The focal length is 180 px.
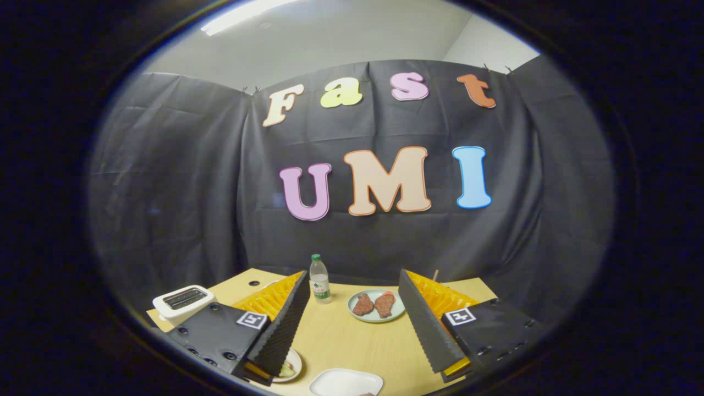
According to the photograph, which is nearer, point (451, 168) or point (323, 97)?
point (451, 168)

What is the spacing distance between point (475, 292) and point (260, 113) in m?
1.594

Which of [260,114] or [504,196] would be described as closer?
[504,196]

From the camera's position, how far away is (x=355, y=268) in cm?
82.4

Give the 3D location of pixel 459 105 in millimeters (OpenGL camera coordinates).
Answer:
(513, 572, -657)

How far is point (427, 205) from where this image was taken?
28.68 inches

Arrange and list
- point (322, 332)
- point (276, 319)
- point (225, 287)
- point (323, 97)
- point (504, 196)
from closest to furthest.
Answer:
1. point (276, 319)
2. point (322, 332)
3. point (225, 287)
4. point (504, 196)
5. point (323, 97)

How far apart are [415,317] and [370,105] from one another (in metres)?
0.920

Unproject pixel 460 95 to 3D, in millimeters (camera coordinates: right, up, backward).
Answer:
(534, 648, -648)

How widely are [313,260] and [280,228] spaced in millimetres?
438

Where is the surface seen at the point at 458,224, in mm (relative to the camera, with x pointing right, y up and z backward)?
(447, -96, -702)

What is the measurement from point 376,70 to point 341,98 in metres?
0.300

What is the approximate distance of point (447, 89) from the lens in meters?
0.660

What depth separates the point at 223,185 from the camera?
2.740ft

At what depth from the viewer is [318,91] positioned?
0.815 metres

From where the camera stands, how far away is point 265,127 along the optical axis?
90.2 centimetres

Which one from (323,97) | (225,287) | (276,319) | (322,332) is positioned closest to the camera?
(276,319)

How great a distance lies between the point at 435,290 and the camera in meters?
0.101

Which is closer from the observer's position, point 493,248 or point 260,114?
point 493,248

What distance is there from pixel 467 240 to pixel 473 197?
0.222m

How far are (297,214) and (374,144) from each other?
536 millimetres

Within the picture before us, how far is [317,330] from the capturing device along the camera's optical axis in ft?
1.297

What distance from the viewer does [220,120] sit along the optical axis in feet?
2.550
